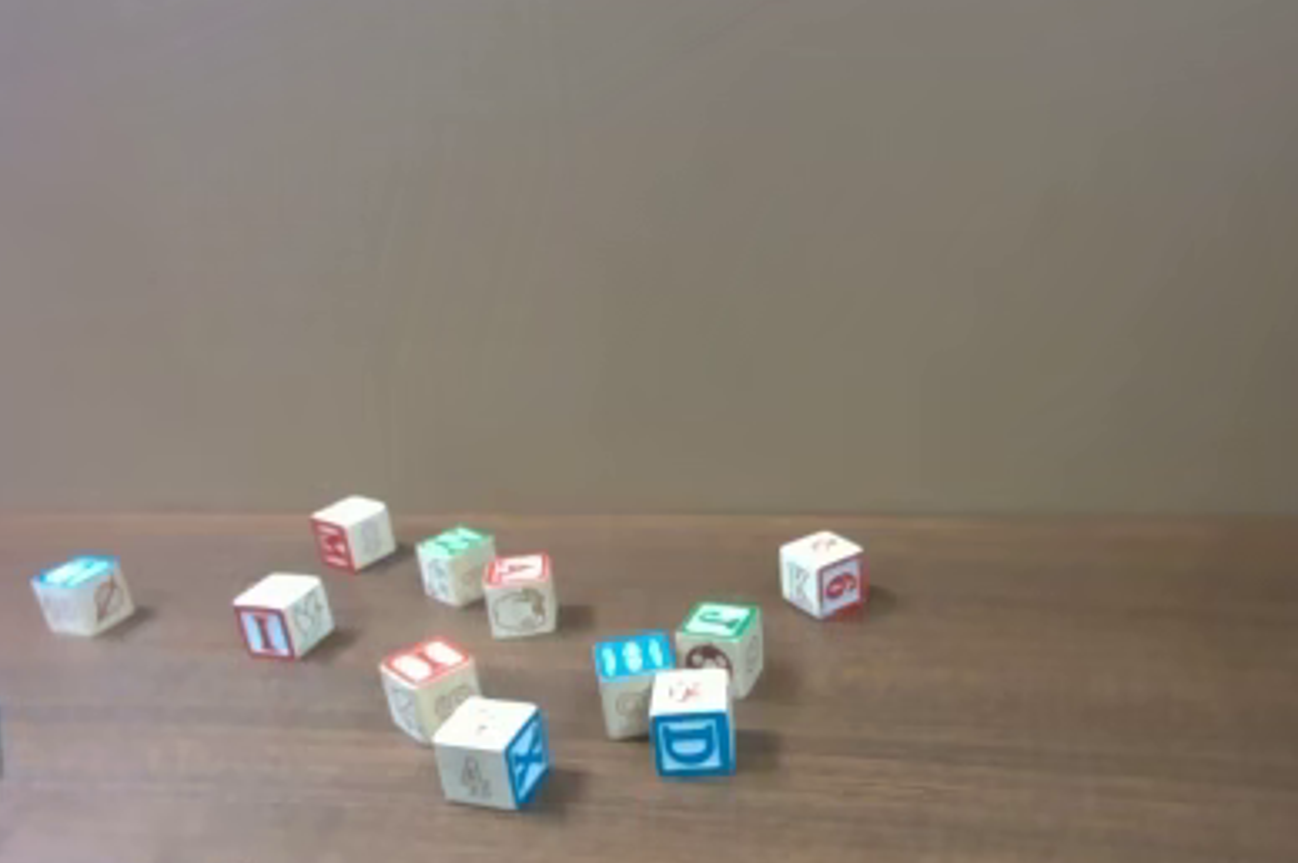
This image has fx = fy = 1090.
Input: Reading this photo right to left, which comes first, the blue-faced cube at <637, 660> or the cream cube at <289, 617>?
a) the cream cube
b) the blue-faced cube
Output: b)
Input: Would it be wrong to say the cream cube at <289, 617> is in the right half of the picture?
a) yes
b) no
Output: a)
